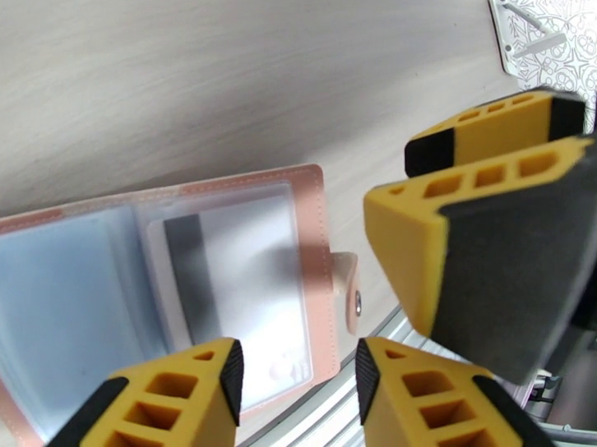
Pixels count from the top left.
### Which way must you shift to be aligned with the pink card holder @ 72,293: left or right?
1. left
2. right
1

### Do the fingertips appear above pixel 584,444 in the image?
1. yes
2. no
1

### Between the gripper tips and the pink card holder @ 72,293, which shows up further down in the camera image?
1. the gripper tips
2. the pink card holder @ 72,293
1

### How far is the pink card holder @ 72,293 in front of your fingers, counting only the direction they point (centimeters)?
0.6 centimeters

